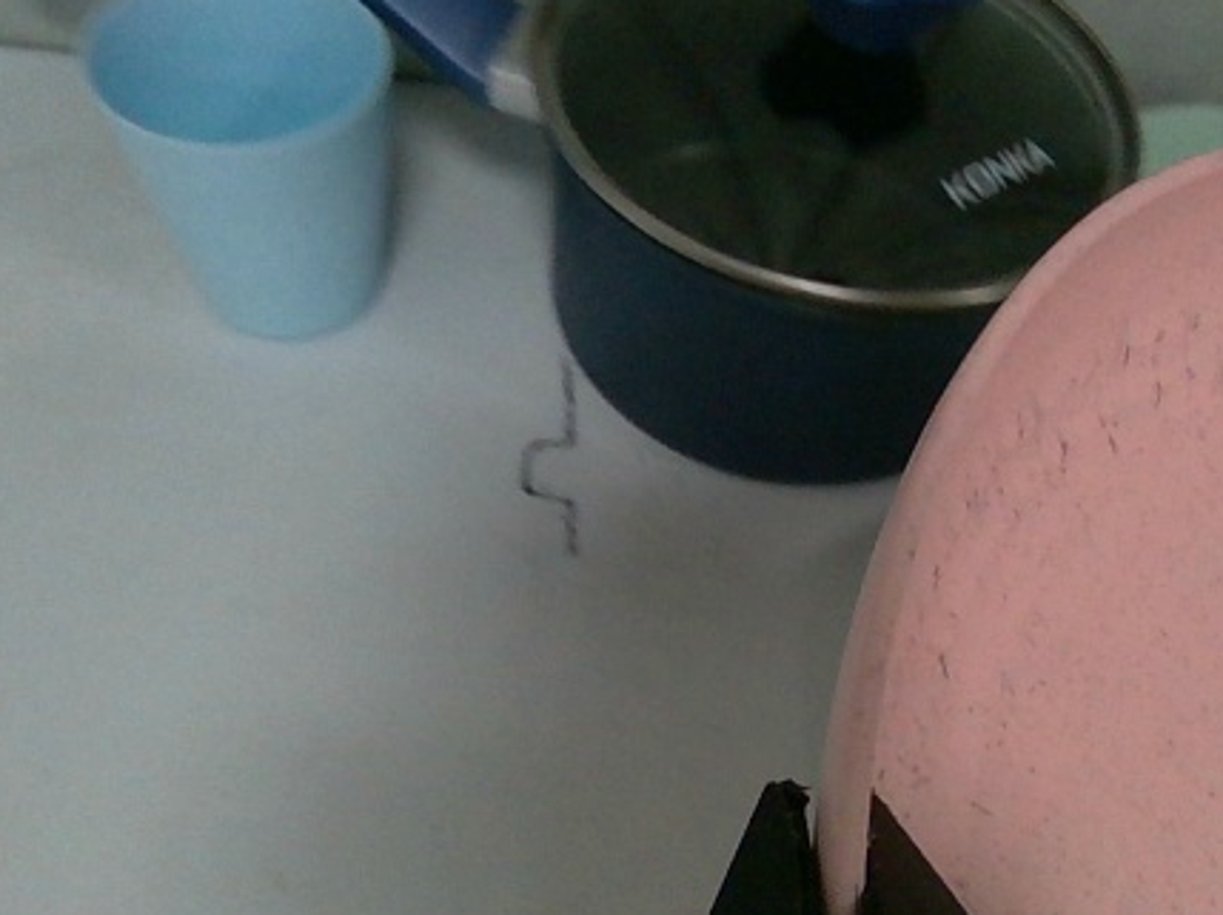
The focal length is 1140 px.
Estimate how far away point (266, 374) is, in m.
0.345
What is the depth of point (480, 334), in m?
0.364
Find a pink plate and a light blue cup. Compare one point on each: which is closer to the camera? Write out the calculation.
Pink plate: pixel (1221, 685), depth ≈ 14.1 cm
Light blue cup: pixel (240, 72), depth ≈ 32.6 cm
Compare the depths: 14.1 < 32.6
Closer: pink plate
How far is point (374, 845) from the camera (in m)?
0.273
